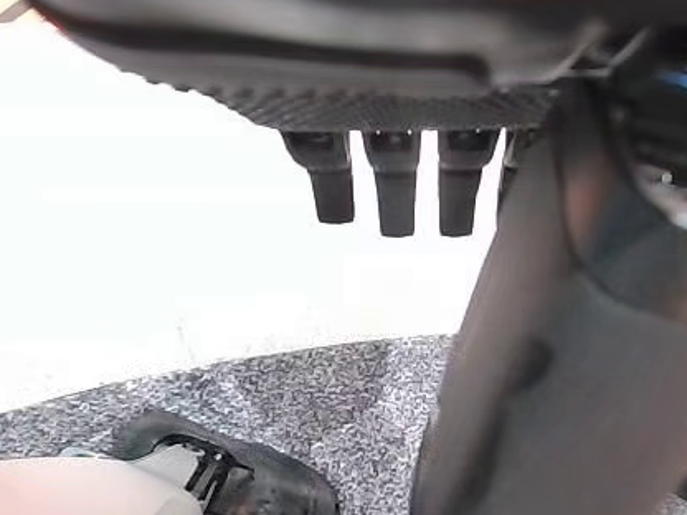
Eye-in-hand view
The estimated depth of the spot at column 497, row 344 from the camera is 6.4 centimeters.
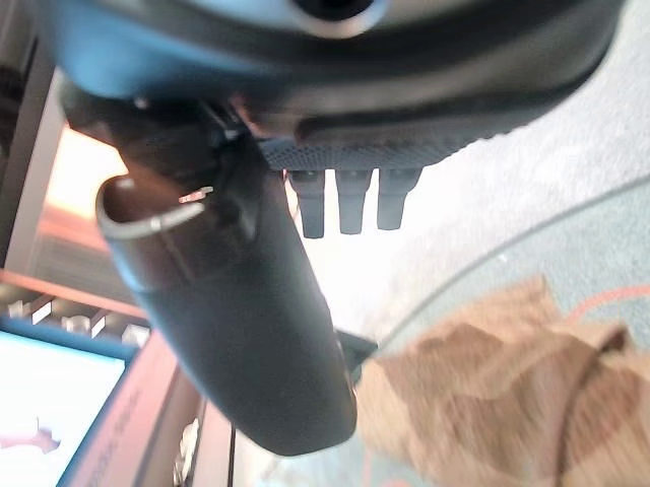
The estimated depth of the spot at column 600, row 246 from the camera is 17.1 centimeters.
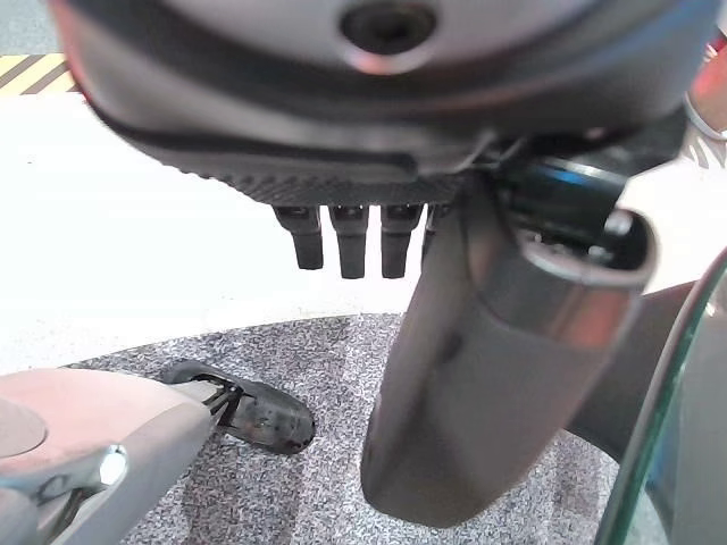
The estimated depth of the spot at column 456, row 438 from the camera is 7.0 centimeters.
